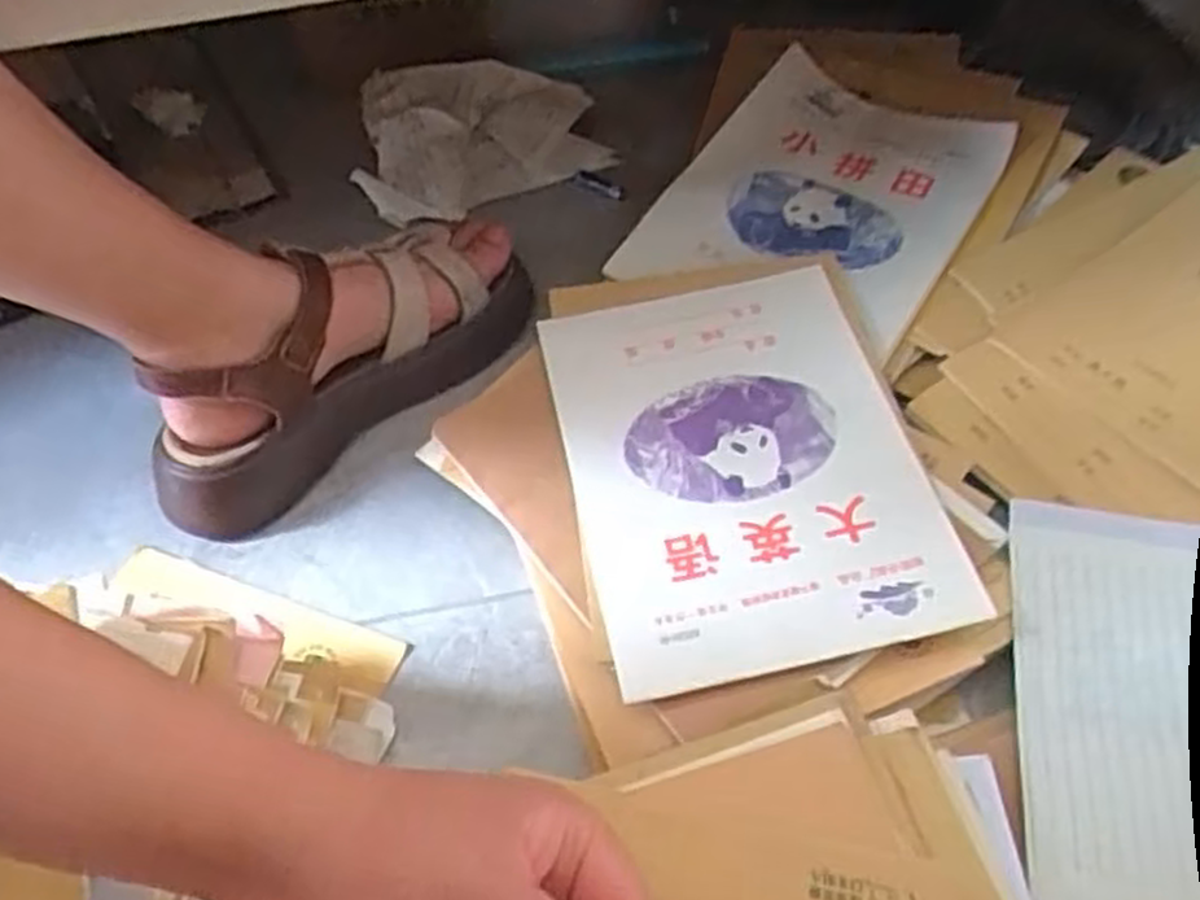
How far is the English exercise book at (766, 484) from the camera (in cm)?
55.8
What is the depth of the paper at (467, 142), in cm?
80.6
